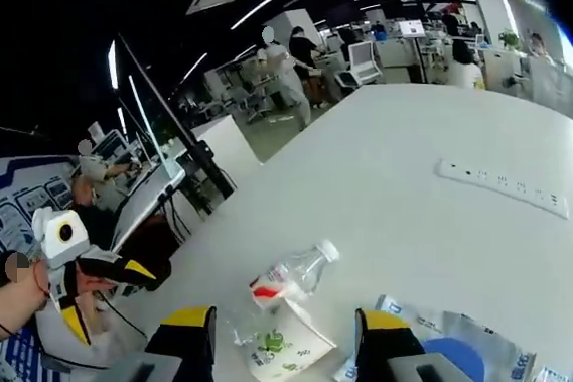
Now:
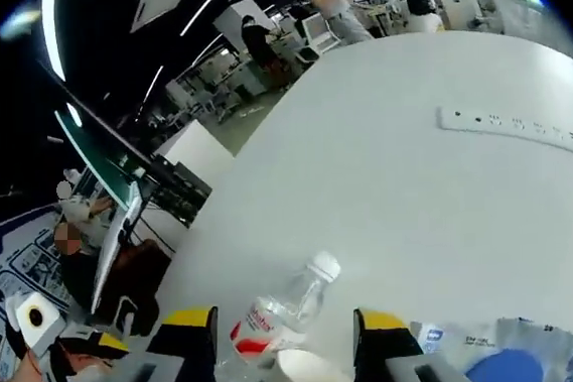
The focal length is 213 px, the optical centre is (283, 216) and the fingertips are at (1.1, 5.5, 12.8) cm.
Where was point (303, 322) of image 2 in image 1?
[306, 283]
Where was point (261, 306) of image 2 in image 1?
[279, 266]
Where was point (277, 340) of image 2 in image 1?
[286, 290]
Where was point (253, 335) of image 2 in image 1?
[269, 284]
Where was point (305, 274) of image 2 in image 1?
[313, 252]
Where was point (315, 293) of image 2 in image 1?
[317, 268]
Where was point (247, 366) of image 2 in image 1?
[257, 309]
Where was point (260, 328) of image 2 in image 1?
[275, 280]
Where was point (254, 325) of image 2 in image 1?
[271, 277]
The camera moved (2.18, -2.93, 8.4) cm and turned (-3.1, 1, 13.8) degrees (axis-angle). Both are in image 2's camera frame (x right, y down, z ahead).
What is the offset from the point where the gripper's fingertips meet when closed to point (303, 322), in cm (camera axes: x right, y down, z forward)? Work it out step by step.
In image 1: (306, 283)
Lens distortion: too large to triangulate
Estimated depth: about 15.6 cm
Right of the camera: about 1.6 cm
Down from the camera: about 8.5 cm
Offset = (right, down, depth) - fingertips = (1.6, 8.5, 15.6) - (1.1, 5.5, 12.8) = (0.5, 3.0, 2.8) cm
Between the fingers? no
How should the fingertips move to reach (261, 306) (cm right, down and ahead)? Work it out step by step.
In image 1: (279, 266)
Lens distortion: too large to triangulate
Estimated depth: about 16.6 cm
Right of the camera: about -1.8 cm
Down from the camera: about 7.5 cm
Offset = (right, down, depth) - fingertips = (-1.8, 7.5, 16.6) - (1.1, 5.5, 12.8) = (-2.9, 2.0, 3.8) cm
Between the fingers? no
